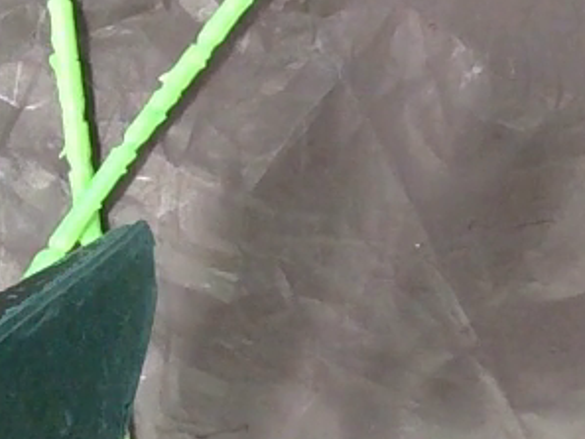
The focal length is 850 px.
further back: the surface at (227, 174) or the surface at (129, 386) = the surface at (227, 174)
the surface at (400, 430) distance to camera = 20.0 cm
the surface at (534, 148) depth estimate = 19.7 cm
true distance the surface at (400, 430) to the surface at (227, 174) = 7.1 cm
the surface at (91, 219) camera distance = 18.5 cm
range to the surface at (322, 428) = 19.9 cm
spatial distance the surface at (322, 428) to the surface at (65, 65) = 9.8 cm
